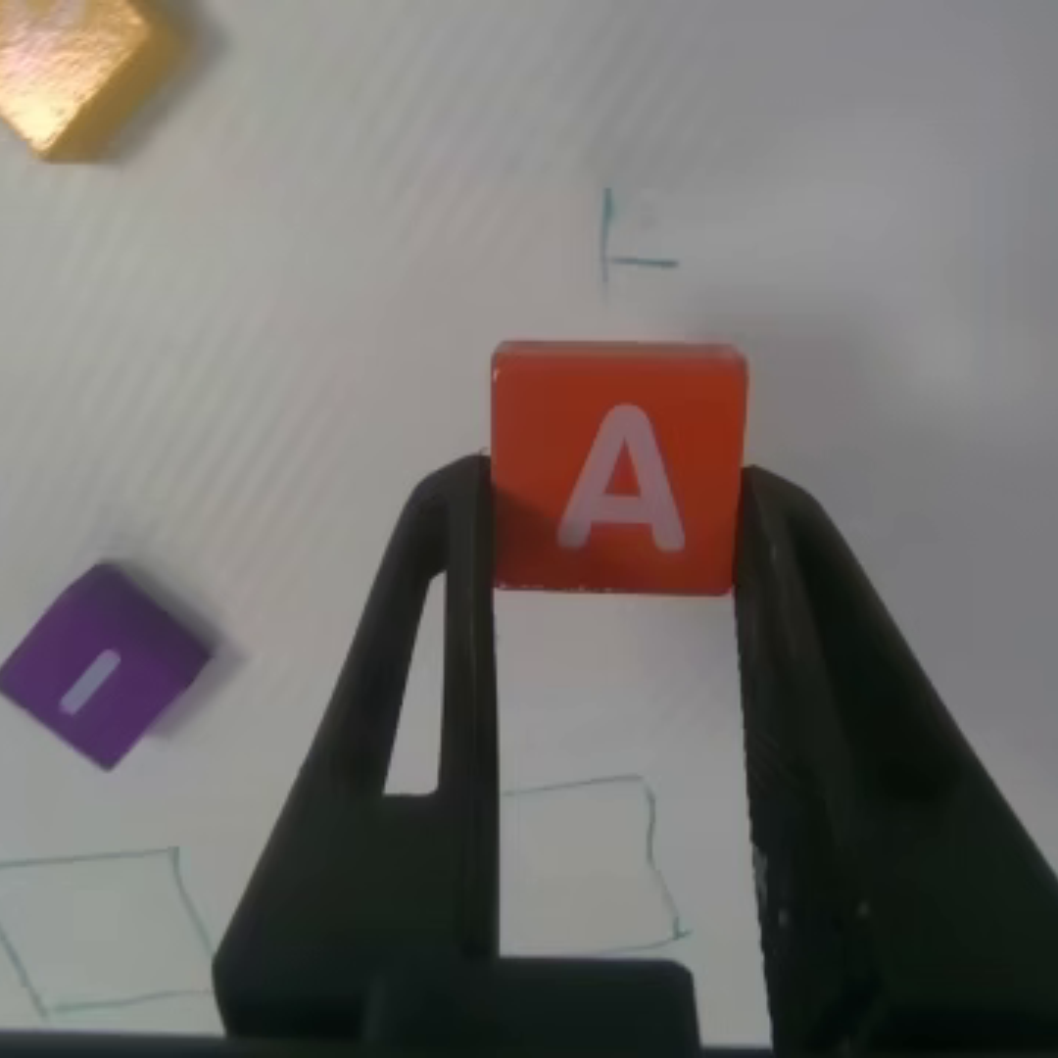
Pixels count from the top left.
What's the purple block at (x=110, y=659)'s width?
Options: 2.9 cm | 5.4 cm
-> 2.9 cm
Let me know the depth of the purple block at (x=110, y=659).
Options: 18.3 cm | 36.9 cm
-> 18.3 cm
